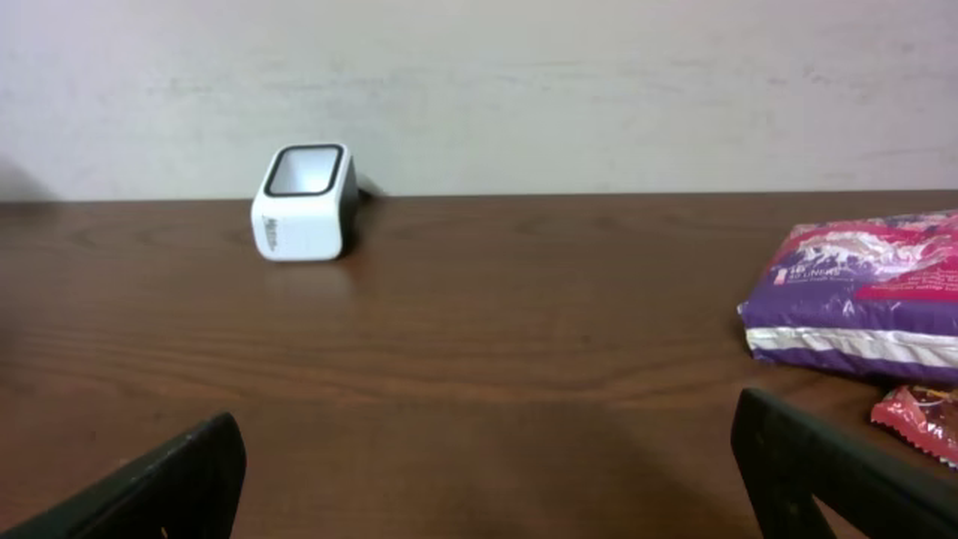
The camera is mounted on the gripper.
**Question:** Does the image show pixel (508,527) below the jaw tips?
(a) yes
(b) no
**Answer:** (a) yes

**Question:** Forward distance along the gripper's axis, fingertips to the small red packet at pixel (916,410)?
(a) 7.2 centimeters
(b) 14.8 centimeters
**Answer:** (b) 14.8 centimeters

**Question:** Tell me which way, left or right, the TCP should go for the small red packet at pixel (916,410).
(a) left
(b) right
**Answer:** (b) right

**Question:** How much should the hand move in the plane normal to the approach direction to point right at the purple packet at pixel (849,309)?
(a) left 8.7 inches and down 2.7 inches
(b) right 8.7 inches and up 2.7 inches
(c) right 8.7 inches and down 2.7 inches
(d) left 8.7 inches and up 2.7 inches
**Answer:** (c) right 8.7 inches and down 2.7 inches

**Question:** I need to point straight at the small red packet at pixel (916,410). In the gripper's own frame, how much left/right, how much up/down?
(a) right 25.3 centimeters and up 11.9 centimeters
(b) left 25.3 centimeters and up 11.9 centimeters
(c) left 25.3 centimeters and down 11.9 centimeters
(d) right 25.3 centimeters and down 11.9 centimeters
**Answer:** (d) right 25.3 centimeters and down 11.9 centimeters

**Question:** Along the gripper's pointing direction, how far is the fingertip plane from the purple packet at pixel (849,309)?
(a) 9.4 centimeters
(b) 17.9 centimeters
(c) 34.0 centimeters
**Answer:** (b) 17.9 centimeters

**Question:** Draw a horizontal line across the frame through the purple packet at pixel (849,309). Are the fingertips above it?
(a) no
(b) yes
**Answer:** (a) no

